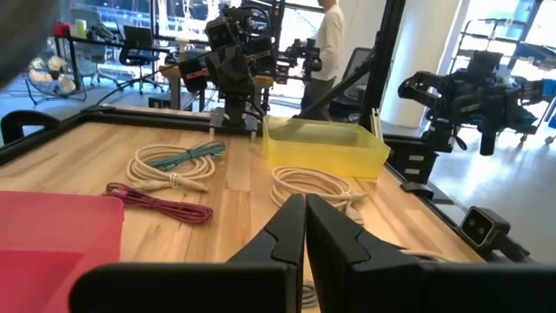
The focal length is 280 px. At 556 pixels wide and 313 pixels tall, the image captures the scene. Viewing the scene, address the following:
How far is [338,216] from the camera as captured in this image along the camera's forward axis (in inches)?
3.26

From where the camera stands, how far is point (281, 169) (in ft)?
1.75

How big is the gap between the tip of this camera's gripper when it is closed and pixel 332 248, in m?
0.04

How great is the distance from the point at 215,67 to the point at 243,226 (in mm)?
320

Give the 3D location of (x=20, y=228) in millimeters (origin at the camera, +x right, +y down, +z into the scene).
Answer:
(-273, 72, 293)

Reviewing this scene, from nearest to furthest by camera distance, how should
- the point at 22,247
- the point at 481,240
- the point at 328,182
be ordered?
the point at 22,247 < the point at 481,240 < the point at 328,182

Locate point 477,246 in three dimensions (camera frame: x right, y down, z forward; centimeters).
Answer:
(28.1, 12.4, 39.6)

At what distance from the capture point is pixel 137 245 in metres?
0.33

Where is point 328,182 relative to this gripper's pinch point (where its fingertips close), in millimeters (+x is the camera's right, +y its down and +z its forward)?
(83, 24, 429)

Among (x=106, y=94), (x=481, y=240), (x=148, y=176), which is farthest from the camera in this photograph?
(x=106, y=94)

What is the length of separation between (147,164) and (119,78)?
454.0 cm

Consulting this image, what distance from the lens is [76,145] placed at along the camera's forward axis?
0.56 meters

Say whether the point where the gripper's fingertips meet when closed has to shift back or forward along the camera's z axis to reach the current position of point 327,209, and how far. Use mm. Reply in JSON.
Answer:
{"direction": "back", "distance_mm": 21}

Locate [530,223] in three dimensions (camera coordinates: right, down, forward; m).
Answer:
(2.044, 0.524, 2.269)

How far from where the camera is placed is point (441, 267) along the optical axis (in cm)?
3.5

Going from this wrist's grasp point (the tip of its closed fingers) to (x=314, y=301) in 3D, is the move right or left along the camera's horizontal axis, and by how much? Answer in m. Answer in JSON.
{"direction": "right", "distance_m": 0.025}

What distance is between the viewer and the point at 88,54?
405.8 cm

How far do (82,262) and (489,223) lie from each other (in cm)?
47.4

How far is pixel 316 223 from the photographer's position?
8.4cm

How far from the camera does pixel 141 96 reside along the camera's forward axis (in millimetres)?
4213

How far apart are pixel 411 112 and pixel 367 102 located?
13.423 ft

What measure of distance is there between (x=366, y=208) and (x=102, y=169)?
1.499 ft

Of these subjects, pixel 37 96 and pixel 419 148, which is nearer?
pixel 419 148

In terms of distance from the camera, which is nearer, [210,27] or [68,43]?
[210,27]

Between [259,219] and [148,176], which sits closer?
[259,219]

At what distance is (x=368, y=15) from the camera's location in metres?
4.37

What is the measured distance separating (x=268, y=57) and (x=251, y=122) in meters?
0.24
